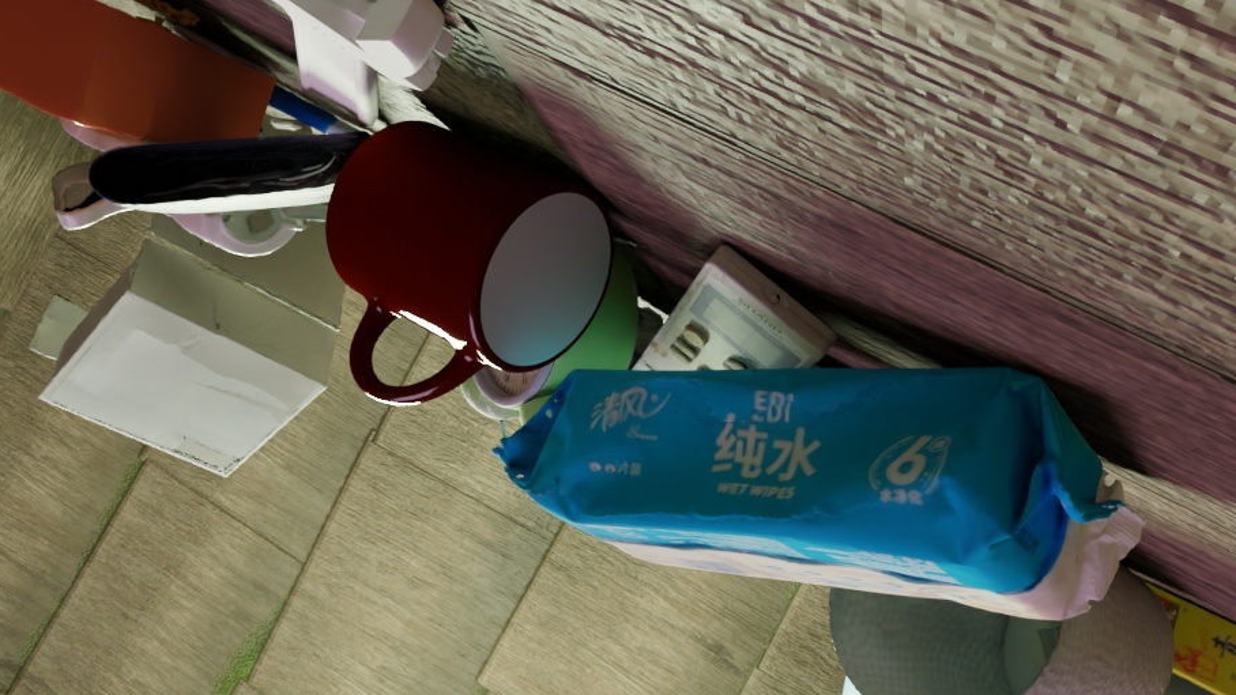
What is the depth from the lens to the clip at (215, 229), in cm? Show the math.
Opposite edges: (72, 139), (317, 130)
True span across the view ≈ 13.0 cm
Span in the image = √((317 − 72)² + (139 − 130)²) = 245 px
Focal length ≈ 1250 px
Depth = focal length × true span / span in the image = 1250 × 13.0 / 245 = 66.3 cm
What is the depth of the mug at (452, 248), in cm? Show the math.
Opposite edges: (328, 253), (613, 253)
True span across the view ≈ 10.7 cm
Span in the image = 613 − 328 = 285 px
Depth = focal length × true span / span in the image = 1250 × 10.7 / 285 = 46.9 cm
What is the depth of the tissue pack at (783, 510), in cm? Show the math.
Opposite edges: (502, 440), (1141, 530)
True span across the view ≈ 22.8 cm
Span in the image = √((1141 − 502)² + (530 − 440)²) = 645 px
Depth = focal length × true span / span in the image = 1250 × 22.8 / 645 = 44.2 cm
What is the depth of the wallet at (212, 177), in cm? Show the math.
Opposite edges: (88, 180), (344, 166)
True span across the view ≈ 11.3 cm
Span in the image = √((344 − 88)² + (180 − 166)²) = 256 px
Depth = focal length × true span / span in the image = 1250 × 11.3 / 256 = 55.2 cm
